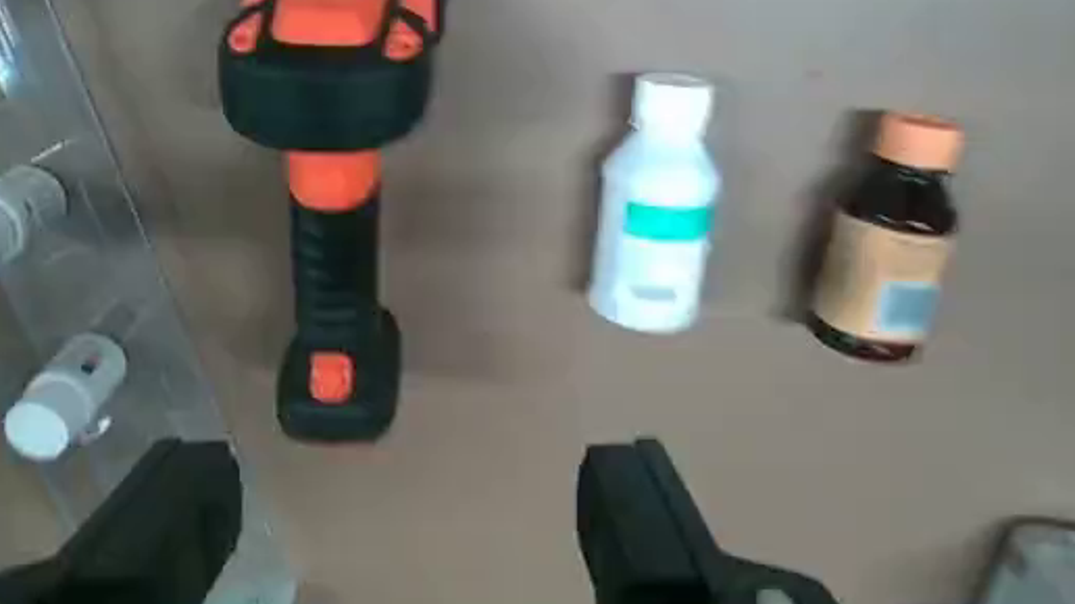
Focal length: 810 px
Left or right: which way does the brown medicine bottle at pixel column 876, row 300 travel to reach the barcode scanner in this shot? Left
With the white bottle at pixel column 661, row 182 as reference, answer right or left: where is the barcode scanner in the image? Left
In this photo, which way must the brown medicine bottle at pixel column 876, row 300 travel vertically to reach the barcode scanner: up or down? Up
